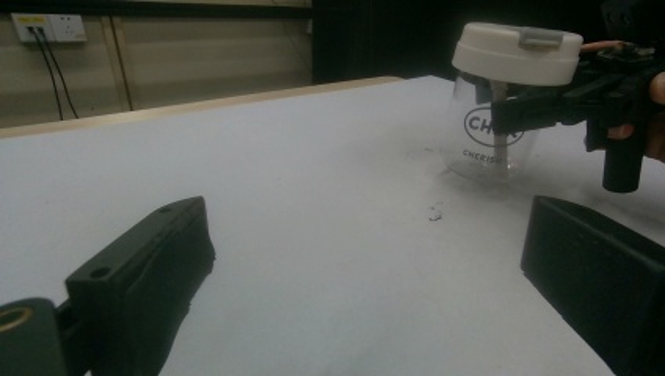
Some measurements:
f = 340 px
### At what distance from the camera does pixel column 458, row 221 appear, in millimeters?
around 255mm

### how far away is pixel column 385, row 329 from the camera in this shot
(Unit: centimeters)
around 16.9cm

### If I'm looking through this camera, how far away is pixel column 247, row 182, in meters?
around 0.282m

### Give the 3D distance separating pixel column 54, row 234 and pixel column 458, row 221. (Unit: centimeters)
around 27.3cm

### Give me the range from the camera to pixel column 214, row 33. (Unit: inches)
around 58.5in

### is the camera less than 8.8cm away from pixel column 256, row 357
no

